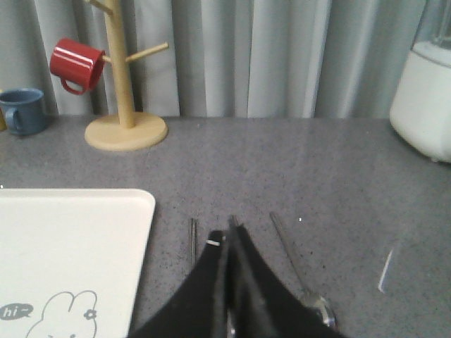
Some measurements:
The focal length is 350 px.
**how far left or right do the fingers have to go to be in line with the tray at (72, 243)
(a) right 18.0 cm
(b) left 18.0 cm**
b

**How far forward must the end effector still travel before its fingertips draw level with the tray?
(a) 24.7 cm
(b) 13.0 cm**
a

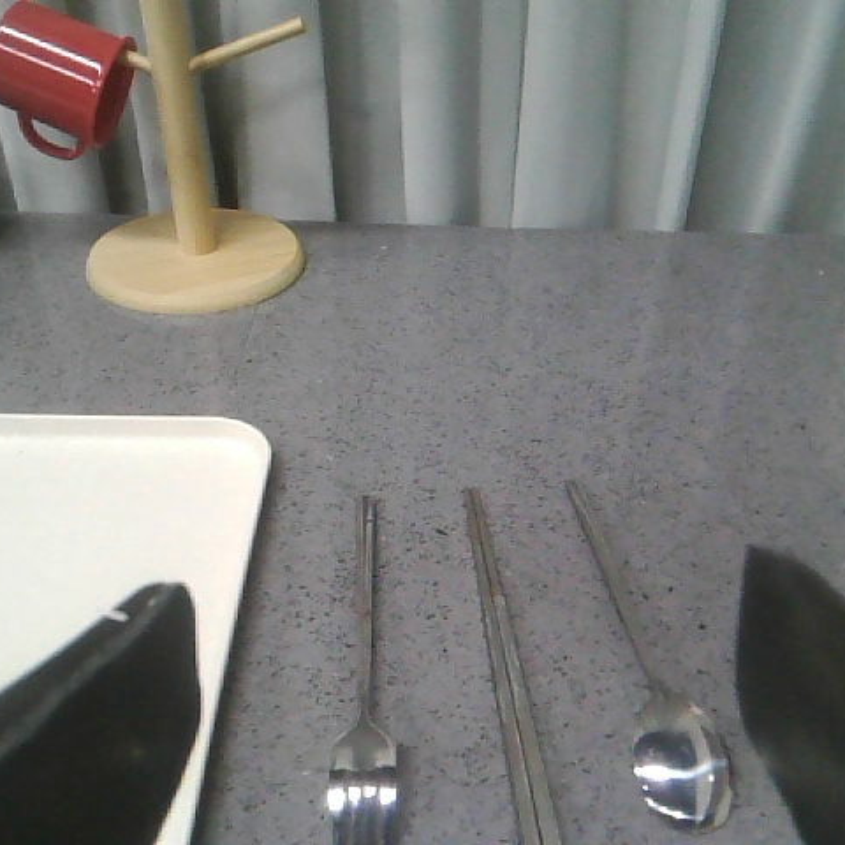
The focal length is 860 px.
**how far left or right do the fingers have to go to be in line with the spoon
(a) right 7.8 cm
(b) left 7.8 cm**
a

**How far forward must the end effector still travel before its fingertips draw level with the spoon?
(a) 15.9 cm
(b) 25.5 cm**
a

